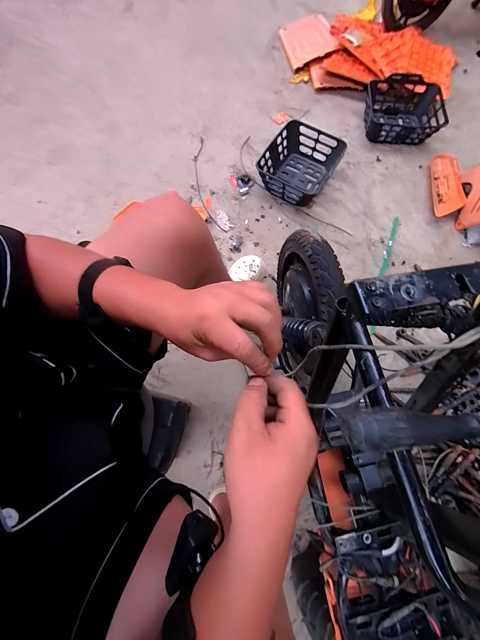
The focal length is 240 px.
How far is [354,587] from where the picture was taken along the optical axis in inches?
18.47

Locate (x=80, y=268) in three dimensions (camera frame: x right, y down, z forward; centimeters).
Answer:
(-19.1, -6.1, 30.1)

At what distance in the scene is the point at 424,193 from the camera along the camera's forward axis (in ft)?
3.611

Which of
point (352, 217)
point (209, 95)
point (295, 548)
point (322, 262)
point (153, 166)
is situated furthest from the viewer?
point (209, 95)

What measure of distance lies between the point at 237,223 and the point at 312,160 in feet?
1.615

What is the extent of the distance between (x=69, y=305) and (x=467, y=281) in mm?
428

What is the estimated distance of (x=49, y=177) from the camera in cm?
115.0

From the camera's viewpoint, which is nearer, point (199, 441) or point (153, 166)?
point (199, 441)

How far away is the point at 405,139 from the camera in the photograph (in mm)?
1144

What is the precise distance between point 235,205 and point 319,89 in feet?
2.897

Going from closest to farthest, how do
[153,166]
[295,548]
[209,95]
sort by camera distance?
[295,548]
[153,166]
[209,95]

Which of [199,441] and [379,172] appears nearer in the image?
[199,441]

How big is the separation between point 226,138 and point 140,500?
1.467 meters

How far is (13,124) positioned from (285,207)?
55.24 inches

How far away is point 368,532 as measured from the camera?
1.402 feet

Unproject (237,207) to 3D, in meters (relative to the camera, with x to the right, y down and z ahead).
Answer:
(-0.009, -0.491, 1.082)

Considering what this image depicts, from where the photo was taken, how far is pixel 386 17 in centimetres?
144.9

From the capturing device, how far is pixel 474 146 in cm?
125.7

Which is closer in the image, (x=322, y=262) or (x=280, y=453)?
(x=280, y=453)

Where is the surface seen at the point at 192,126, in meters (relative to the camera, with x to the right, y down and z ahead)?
(-0.227, -0.938, 1.219)

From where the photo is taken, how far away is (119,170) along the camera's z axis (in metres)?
1.137

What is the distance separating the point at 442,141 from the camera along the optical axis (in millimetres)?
1241

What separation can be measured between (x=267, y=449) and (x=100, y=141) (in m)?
1.482
